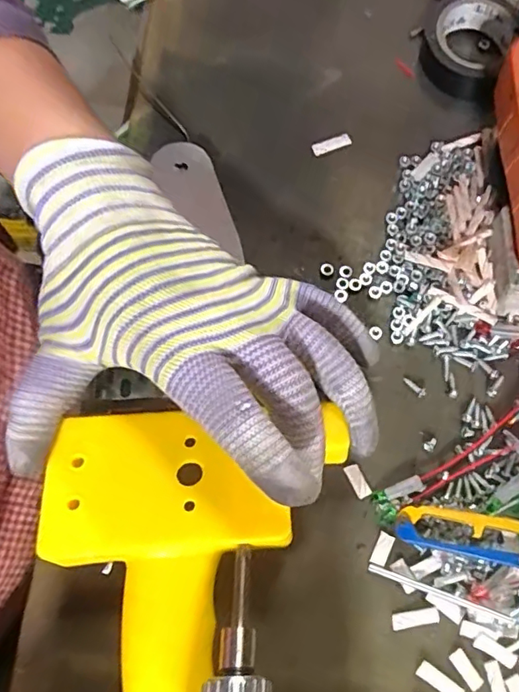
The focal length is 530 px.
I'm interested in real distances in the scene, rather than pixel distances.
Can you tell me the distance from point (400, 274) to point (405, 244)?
0.02m

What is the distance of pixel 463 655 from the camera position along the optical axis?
0.719ft

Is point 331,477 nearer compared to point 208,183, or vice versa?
point 331,477

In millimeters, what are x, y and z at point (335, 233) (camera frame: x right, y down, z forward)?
(46, -64, 308)

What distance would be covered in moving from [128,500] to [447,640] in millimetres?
158

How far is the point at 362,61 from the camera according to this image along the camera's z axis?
1.168 ft

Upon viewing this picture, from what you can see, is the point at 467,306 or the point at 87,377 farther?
the point at 467,306

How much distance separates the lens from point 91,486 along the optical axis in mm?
224

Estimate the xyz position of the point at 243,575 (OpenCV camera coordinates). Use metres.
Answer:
(-0.005, 0.091, 0.203)

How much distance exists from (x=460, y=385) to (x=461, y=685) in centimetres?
14.5

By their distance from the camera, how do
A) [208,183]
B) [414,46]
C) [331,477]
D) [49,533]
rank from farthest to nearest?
[414,46] > [208,183] > [331,477] > [49,533]

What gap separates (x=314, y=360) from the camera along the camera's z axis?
0.729 ft

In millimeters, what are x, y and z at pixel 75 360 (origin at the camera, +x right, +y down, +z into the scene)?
(-73, 7, 230)

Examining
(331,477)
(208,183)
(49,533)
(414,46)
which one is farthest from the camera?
(414,46)

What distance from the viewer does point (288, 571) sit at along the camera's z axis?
0.798 feet

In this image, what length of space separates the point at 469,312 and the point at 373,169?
11.2 centimetres

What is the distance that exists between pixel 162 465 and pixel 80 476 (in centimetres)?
3.3

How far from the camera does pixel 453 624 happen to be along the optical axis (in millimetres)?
225

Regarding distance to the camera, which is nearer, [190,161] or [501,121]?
[501,121]

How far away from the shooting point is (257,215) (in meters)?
0.31

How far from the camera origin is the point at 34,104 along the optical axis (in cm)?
26.8

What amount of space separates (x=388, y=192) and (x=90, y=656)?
29.0cm

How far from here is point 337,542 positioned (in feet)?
0.81
